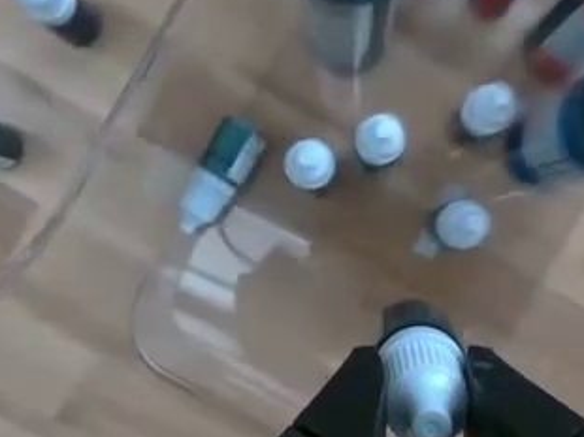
i wonder if the small white-capped bottle at pixel (381, 140) is wider than 3 centimeters
A) No
B) Yes
Answer: A
the depth at the small white-capped bottle at pixel (381, 140)?
A) 41 centimeters
B) 22 centimeters
Answer: B
